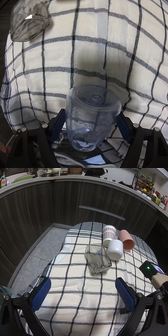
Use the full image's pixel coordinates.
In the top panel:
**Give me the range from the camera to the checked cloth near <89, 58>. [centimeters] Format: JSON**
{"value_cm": 10.4}

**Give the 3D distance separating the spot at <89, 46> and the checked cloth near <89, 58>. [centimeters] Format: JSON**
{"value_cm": 1.6}

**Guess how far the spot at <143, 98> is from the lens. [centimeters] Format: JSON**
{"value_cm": 10.3}

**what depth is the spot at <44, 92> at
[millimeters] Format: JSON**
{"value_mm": 143}

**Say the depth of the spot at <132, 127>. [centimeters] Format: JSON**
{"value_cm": 6.2}

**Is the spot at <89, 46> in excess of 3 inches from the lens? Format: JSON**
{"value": true}

